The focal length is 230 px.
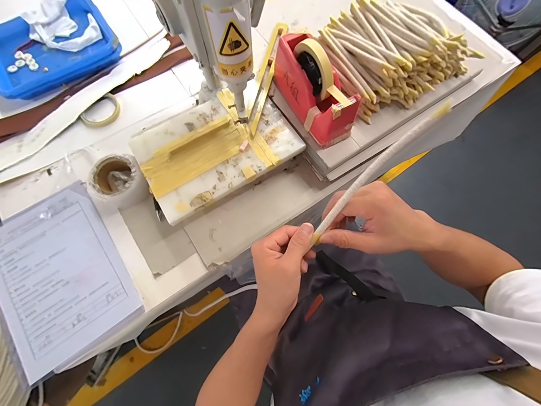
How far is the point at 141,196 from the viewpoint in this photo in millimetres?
460

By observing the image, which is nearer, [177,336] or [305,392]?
[305,392]

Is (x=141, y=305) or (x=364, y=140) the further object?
(x=364, y=140)

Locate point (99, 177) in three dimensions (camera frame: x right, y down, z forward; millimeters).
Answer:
(-340, -50, 457)

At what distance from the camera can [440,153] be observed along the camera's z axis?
1361mm

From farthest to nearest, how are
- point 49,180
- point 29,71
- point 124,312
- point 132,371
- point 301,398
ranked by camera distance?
point 132,371
point 29,71
point 49,180
point 124,312
point 301,398

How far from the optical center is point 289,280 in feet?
0.890

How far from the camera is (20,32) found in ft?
1.806

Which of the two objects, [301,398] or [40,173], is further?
[40,173]

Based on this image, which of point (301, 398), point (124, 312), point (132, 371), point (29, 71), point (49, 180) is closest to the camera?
point (301, 398)

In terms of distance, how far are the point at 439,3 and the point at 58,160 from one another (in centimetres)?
100.4

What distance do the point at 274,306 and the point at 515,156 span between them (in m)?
1.659

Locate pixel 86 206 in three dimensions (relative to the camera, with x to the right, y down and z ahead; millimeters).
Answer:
(-380, 7, 474)

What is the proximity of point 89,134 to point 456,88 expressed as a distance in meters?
0.824

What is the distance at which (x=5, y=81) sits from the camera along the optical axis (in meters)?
0.509

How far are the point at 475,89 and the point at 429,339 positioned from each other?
0.571 meters

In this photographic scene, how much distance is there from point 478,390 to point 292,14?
0.730 metres

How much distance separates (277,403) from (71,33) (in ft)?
2.912

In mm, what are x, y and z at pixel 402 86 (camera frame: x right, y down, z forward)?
(255, -225, 444)

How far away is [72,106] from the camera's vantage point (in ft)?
1.740

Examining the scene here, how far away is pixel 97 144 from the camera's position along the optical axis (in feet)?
1.693

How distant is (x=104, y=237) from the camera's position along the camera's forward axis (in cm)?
45.6

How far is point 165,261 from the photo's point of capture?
44.5 centimetres
